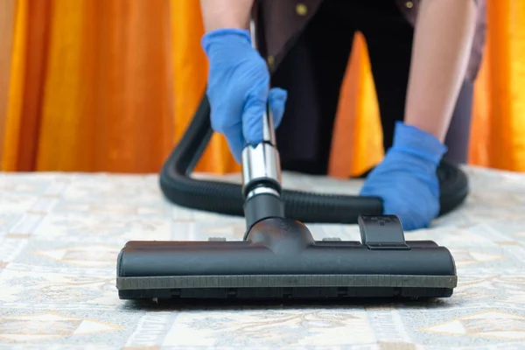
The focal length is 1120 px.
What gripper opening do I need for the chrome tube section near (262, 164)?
Somewhere near 3.7 cm.

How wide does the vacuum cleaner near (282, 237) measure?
26.7 cm or so.

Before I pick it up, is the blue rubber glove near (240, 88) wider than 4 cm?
yes

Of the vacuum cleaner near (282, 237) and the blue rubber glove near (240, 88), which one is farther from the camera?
My answer is the blue rubber glove.

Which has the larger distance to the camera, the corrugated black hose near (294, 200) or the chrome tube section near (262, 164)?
The corrugated black hose is further away.

